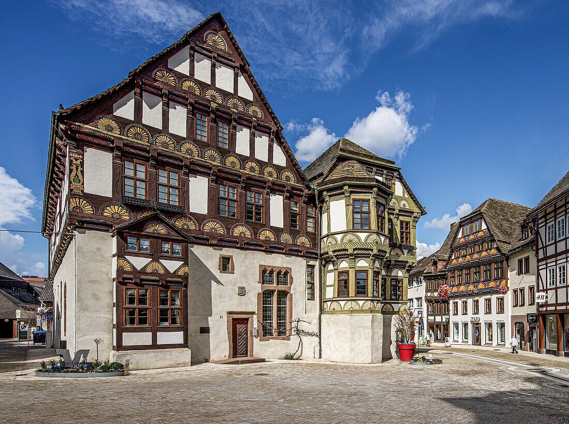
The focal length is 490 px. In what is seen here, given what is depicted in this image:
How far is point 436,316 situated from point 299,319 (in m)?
39.1

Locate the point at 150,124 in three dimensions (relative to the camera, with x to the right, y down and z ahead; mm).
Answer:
(-6152, -4007, 22484)

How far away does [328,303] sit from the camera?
27672 mm

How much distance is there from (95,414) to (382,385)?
9962 millimetres

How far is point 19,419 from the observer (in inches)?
411

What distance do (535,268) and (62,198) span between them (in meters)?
37.0

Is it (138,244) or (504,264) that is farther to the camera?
(504,264)

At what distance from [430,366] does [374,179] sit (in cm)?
1032

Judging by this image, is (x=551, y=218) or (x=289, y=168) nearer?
(x=289, y=168)

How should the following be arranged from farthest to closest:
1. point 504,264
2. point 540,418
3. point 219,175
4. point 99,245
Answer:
point 504,264 > point 219,175 > point 99,245 > point 540,418

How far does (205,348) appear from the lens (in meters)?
22.8

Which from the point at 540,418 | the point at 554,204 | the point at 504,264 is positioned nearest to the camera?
the point at 540,418

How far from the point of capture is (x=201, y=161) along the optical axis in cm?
2373

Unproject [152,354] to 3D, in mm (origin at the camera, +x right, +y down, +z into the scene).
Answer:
(-5279, 5725, 19672)

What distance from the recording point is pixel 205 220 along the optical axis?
23.6 metres

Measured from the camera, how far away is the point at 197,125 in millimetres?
24234

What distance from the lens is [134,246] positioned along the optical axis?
1992 centimetres

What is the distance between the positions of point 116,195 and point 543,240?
3218cm

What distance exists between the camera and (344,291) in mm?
26844

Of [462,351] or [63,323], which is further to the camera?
[462,351]

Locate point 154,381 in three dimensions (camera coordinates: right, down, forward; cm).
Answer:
(-437, 573, 1656)

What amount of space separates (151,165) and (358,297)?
12.6 m

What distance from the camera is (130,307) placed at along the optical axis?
19.5 m
